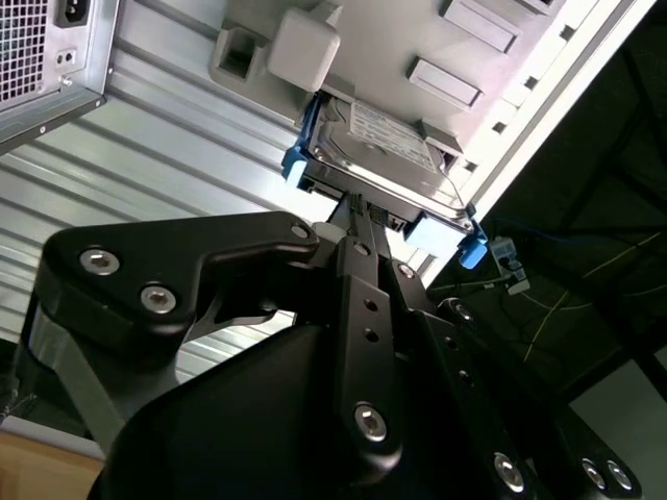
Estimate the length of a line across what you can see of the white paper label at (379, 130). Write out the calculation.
Actual size: about 6.1 cm
Edges: (351, 117), (430, 154)
Apparent size = sqrt((430 - 351)^2 + (154 - 117)^2) = 87 px
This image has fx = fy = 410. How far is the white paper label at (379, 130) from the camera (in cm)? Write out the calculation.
Depth = focal length * actual size / apparent size = 410 * 6.1 / 87 = 28.7 cm
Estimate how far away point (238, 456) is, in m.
0.058
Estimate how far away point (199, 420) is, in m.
0.060
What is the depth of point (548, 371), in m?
1.661
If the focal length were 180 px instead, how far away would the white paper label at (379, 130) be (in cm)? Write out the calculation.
Depth = focal length * actual size / apparent size = 180 * 6.1 / 87 = 12.6 cm
